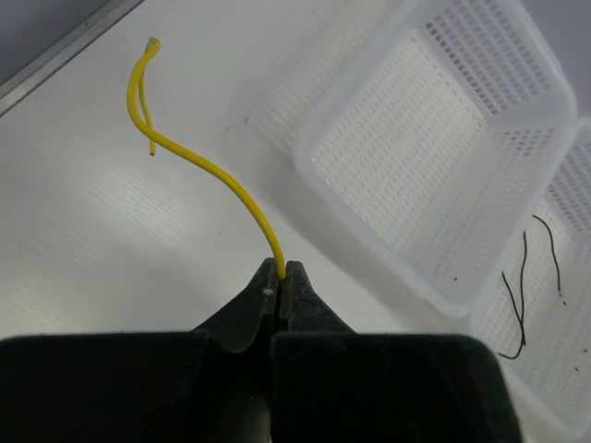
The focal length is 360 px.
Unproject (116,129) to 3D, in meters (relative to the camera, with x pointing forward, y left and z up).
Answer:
(0.339, 0.171, 0.092)

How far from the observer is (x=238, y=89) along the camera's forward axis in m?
0.387

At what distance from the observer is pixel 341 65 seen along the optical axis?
17.24 inches

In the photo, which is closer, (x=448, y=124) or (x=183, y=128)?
(x=183, y=128)

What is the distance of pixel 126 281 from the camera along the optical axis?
338mm

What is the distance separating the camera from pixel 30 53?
12.64 inches

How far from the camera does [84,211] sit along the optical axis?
1.070ft

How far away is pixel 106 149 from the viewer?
33.5 cm

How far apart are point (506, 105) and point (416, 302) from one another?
302 mm

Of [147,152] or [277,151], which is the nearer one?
[147,152]

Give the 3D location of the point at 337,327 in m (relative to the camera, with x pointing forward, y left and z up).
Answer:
(0.080, -0.009, -0.022)

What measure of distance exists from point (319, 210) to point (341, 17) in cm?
24.0

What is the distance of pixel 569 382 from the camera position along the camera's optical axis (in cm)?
48.0

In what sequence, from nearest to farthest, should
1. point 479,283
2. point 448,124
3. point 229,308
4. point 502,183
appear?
point 229,308
point 479,283
point 502,183
point 448,124

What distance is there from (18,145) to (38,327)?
0.158m

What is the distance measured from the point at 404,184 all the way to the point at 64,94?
38.3cm

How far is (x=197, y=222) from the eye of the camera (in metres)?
0.366

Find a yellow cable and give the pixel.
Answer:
(212,171)
